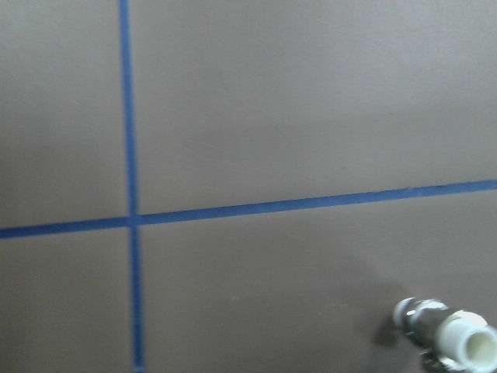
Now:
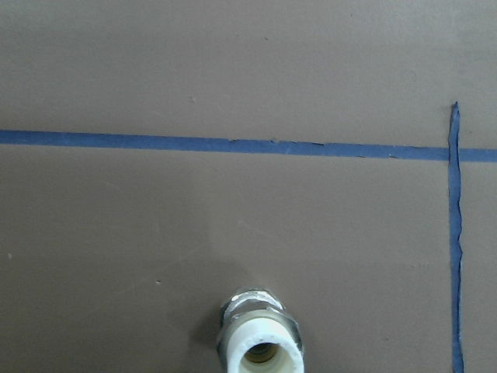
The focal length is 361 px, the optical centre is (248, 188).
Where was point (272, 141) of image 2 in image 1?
[407, 188]
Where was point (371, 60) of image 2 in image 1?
[469, 118]
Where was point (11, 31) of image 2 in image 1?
[206, 133]
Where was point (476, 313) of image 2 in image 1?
out of view
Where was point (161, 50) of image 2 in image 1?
[316, 133]
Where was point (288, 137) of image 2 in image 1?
[419, 185]
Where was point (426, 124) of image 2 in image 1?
out of view
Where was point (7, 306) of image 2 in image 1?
[239, 335]
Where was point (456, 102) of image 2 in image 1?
out of view
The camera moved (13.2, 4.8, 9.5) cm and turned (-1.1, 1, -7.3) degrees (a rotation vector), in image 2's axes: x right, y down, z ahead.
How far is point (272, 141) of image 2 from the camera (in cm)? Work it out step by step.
Same point in image 1: (407, 188)
Lens distortion: small
With the camera's turn undone = (407, 188) rotated by (1.1, -1, 7.3) degrees = (399, 201)
Disparity in x = 399 - 272 = 127 px
Pixels from centre = 399 - 248 = 151 px
Depth = (focal length * move right - pixels from centre * move ahead) / disparity = (361 * 13.2 - 151 * 9.5) / 127 = (4765.2 - 1434.5) / 127 = 3330.7 / 127 = 26.2 cm
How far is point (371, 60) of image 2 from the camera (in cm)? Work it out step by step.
Same point in image 1: (469, 118)
Lens distortion: small
With the camera's turn undone = (469, 118) rotated by (1.1, -1, 7.3) degrees = (469, 140)
Disparity in x = 469 - 371 = 98 px
Pixels from centre = 469 - 248 = 221 px
Depth = (focal length * move right - pixels from centre * move ahead) / disparity = (361 * 13.2 - 221 * 9.5) / 98 = (4765.2 - 2099.5) / 98 = 2665.7 / 98 = 27.2 cm
